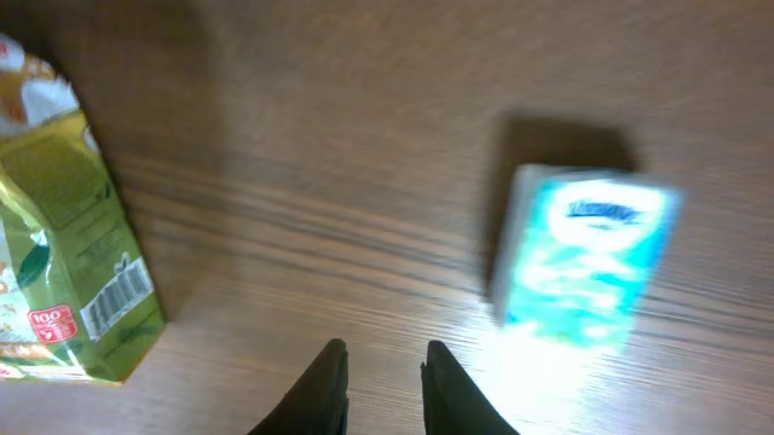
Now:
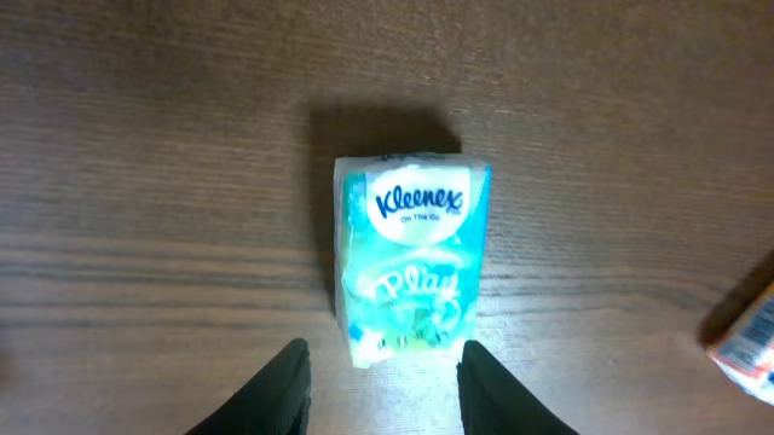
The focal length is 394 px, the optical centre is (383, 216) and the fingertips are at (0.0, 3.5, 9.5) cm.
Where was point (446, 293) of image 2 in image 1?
[607, 300]
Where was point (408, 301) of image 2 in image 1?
[568, 300]
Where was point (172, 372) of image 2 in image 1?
[343, 318]
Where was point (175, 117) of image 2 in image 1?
[398, 113]
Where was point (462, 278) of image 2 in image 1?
[625, 290]
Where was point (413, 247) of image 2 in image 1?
[585, 252]
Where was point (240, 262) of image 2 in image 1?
[419, 239]
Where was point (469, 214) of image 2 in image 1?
[648, 231]
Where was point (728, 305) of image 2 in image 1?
out of view
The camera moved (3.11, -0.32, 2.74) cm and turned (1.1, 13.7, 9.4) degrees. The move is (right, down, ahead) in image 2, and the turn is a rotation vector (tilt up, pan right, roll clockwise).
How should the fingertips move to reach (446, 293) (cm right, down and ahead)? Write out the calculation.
In image 1: (607, 300)
Lens distortion: small
Corrected for the turn = (607, 300) rotated by (-1.1, -13.7, -9.4) degrees = (506, 272)
Shift in x = 506 - 446 = 60 px
Pixels from centre = 506 - 383 = 123 px
Depth = (focal length * move right - pixels from centre * move ahead) / shift = (394 * 3.11 - 123 * 2.74) / 60 = (1225.34 - 337.02) / 60 = 888.32 / 60 = 14.8 cm
Right of the camera = (x - centre x) * depth / focal length = (446 - 383) * 14.8 / 394 = 2.4 cm
Down from the camera = (y - centre y) * depth / focal length = (293 - 216) * 14.8 / 394 = 2.9 cm
From the fingertips = (right, down, depth) - fingertips = (2.4, 2.9, 14.8) - (0.0, 3.5, 9.5) = (2.4, -0.6, 5.3) cm
Would closing now pinch that exact spot? no
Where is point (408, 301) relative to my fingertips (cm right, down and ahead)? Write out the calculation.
In image 1: (568, 300)
Lens distortion: small
Corrected for the turn = (568, 300) rotated by (-1.1, -13.7, -9.4) degrees = (474, 279)
Shift in x = 474 - 408 = 66 px
Pixels from centre = 474 - 383 = 91 px
Depth = (focal length * move right - pixels from centre * move ahead) / shift = (394 * 3.11 - 91 * 2.74) / 66 = (1225.34 - 249.34) / 66 = 976 / 66 = 14.8 cm
Right of the camera = (x - centre x) * depth / focal length = (408 - 383) * 14.8 / 394 = 0.9 cm
Down from the camera = (y - centre y) * depth / focal length = (301 - 216) * 14.8 / 394 = 3.2 cm
From the fingertips = (right, down, depth) - fingertips = (0.9, 3.2, 14.8) - (0.0, 3.5, 9.5) = (0.9, -0.3, 5.3) cm
Would closing now pinch that exact spot? no
